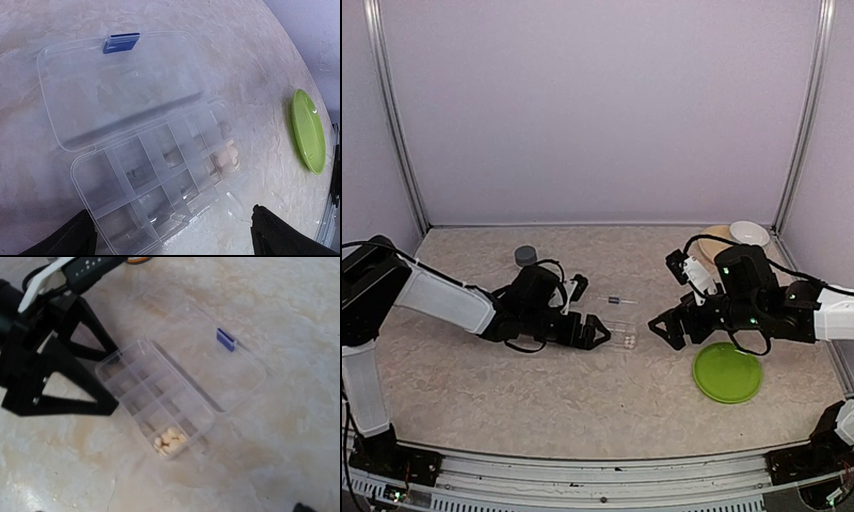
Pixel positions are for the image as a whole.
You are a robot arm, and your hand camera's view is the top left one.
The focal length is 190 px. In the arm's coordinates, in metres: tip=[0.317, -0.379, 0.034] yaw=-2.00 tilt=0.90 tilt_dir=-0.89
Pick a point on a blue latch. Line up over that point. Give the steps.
Blue latch: pixel (121, 42)
Where the gripper would land: (153, 215)
Error right in the picture ~ -0.033 m
Error up in the picture ~ 0.121 m
Picture right, in the arm's axes = (cos(yaw), sin(yaw)) = (cos(-2.00), sin(-2.00)) = (-0.416, -0.909)
Picture up, in the arm's axes = (-sin(yaw), cos(yaw)) = (0.909, -0.416)
Move = error right * picture right + error up * picture up = -0.033 * (-0.416, -0.909) + 0.121 * (0.909, -0.416) = (0.124, -0.020) m
Target = tip + move = (0.317, -0.379) + (0.124, -0.020) = (0.441, -0.399) m
Length of the move = sqrt(0.124**2 + (-0.020)**2) = 0.126 m
Lined up before moving (within 0.02 m)? 0.126 >= 0.02, so no
